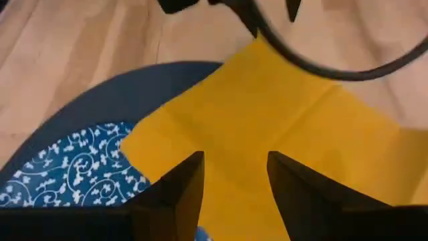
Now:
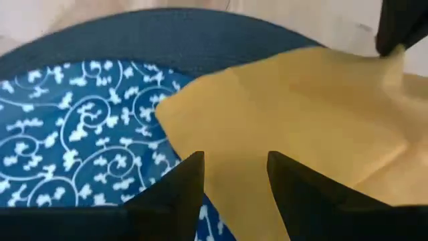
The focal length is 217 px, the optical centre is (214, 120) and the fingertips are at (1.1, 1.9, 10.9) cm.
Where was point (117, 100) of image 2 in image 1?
[95, 151]
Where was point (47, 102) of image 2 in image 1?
[54, 166]
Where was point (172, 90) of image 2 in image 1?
[126, 134]
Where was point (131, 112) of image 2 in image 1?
[106, 156]
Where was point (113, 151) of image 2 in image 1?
[101, 183]
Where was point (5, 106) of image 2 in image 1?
[31, 177]
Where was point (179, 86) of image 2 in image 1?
[129, 130]
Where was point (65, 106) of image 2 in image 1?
[65, 165]
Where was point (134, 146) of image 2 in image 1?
[113, 176]
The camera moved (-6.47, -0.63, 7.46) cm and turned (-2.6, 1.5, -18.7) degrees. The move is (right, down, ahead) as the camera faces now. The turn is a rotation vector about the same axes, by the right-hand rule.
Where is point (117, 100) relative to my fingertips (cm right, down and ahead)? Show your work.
Match in image 1: (95, 151)
Lens distortion: small
Corrected for the turn = (95, 151) rotated by (2.6, -1.5, 18.7) degrees = (86, 100)
Shift in x = 86 - 117 = -31 px
Pixels from centre = 86 - 214 = -128 px
Depth = (focal length * move right - pixels from centre * move ahead) / shift = (217 * (-6.47) - (-128) * 7.46) / (-31) = (-1403.99 - (-954.88)) / (-31) = -449.11 / (-31) = 14.5 cm
Right of the camera = (x - centre x) * depth / focal length = (117 - 214) * 14.5 / 217 = -6.5 cm
Down from the camera = (y - centre y) * depth / focal length = (100 - 120) * 14.5 / 217 = -1.3 cm
Offset = (right, down, depth) - fingertips = (-6.5, -1.3, 14.5) - (1.1, 1.9, 10.9) = (-7.6, -3.2, 3.6) cm
Between the fingers? no
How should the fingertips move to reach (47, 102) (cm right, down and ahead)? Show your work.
Match in image 1: (54, 166)
Lens distortion: small
Corrected for the turn = (54, 166) rotated by (2.6, -1.5, 18.7) degrees = (41, 101)
Shift in x = 41 - 47 = -6 px, too small to triangulate
Depth: about 12.5 cm
Right of the camera: about -9.8 cm
Down from the camera: about -1.1 cm
Offset = (right, down, depth) - fingertips = (-9.8, -1.1, 12.5) - (1.1, 1.9, 10.9) = (-10.9, -3.0, 1.6) cm
Between the fingers? no
